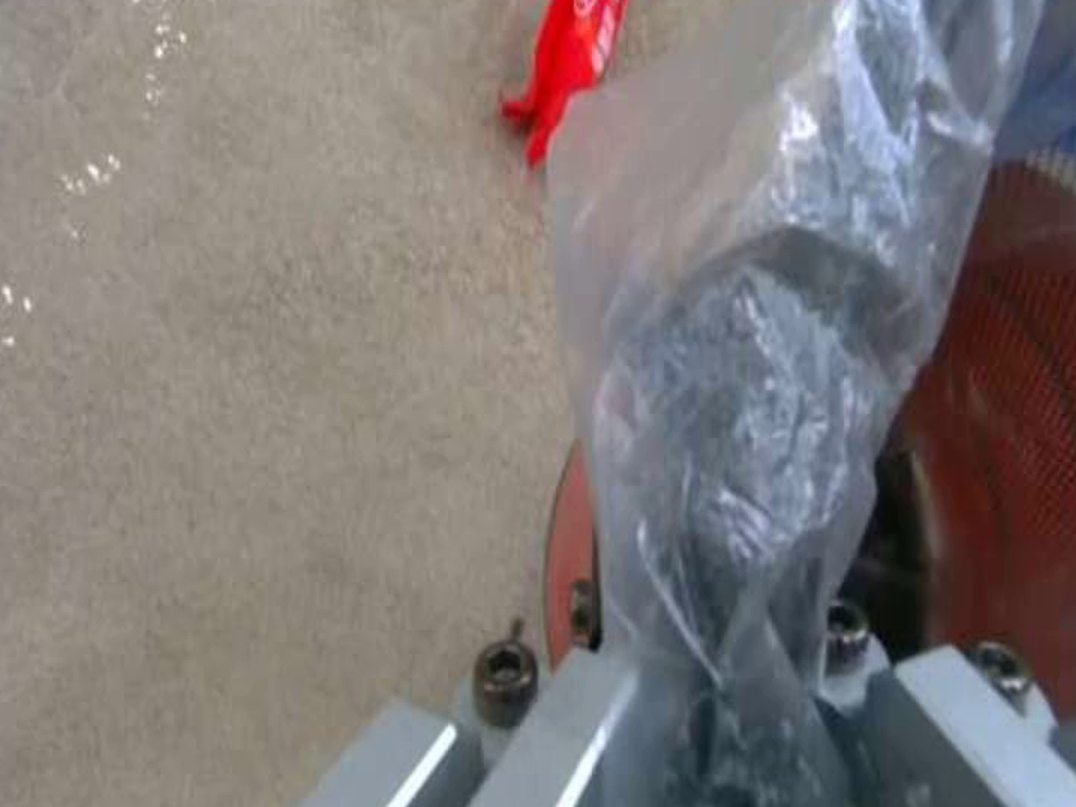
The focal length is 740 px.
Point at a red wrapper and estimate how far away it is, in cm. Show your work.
Location: (582, 15)
Opposite edges: (543, 17), (613, 48)
Apparent size = √((613 - 543)² + (48 - 17)²) = 77 px
Physical size ≈ 4.9 cm
Depth = focal length × physical size / apparent size = 740 × 4.9 / 77 = 47.1 cm
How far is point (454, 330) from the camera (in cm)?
44.6
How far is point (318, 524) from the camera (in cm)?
38.8
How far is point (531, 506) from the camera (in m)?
0.443
